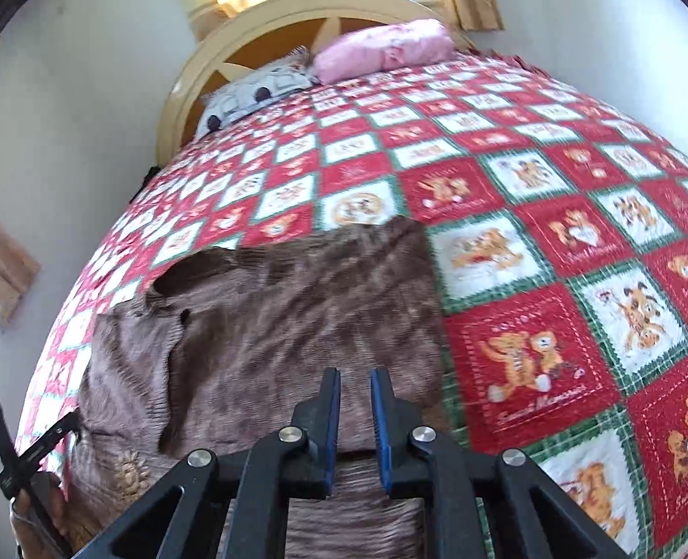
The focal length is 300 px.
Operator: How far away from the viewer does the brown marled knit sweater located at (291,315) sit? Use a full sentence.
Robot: The camera is separated from the brown marled knit sweater located at (291,315) by 204 millimeters.
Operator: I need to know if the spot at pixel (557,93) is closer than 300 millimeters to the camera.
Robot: No.
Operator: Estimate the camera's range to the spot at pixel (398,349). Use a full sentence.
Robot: Judging by eye, the spot at pixel (398,349) is 161 millimeters from the camera.
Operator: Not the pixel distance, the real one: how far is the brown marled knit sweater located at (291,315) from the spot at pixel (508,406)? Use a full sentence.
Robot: In the real scene, the brown marled knit sweater located at (291,315) and the spot at pixel (508,406) are separated by 150 millimeters, point to point.
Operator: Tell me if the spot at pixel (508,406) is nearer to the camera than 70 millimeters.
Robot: No.
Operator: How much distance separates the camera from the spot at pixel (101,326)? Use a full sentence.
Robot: The depth of the spot at pixel (101,326) is 300 millimeters.
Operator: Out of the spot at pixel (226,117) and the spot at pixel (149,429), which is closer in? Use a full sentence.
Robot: Between the spot at pixel (226,117) and the spot at pixel (149,429), the lens is nearest to the spot at pixel (149,429).
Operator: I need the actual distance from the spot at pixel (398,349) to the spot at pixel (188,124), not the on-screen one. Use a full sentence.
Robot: The estimated distance from the spot at pixel (188,124) to the spot at pixel (398,349) is 1781 millimeters.
